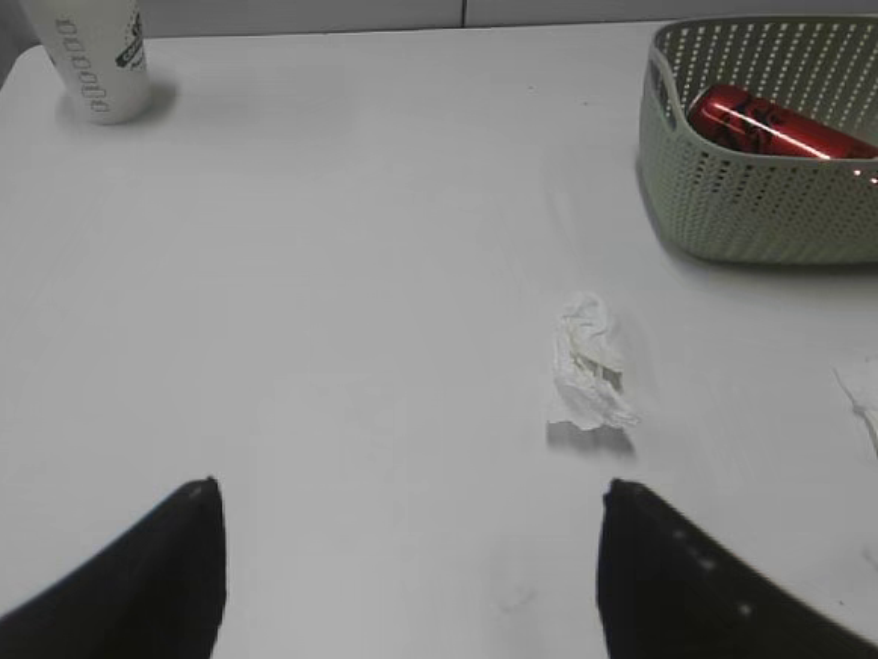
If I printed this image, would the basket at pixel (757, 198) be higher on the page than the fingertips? Yes.
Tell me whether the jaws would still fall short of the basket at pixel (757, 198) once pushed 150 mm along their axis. Yes.
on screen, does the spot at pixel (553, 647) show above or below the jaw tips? The spot at pixel (553, 647) appears below the jaw tips in the image.
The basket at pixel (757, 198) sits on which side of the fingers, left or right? That's right.
